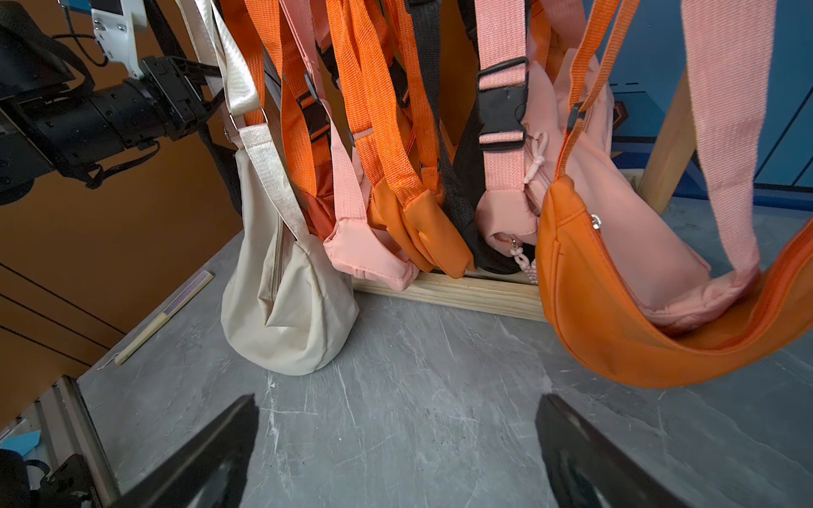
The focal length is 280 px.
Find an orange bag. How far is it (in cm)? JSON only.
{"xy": [602, 327], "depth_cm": 20.2}
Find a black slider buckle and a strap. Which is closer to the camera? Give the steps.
Black slider buckle: at (504, 101), depth ≈ 23.9 cm
Strap: at (726, 28), depth ≈ 15.1 cm
Compare the depths: 15.1 < 23.9
Answer: strap
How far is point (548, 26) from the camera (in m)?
0.343
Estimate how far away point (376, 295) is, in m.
0.476
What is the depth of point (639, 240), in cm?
27.6
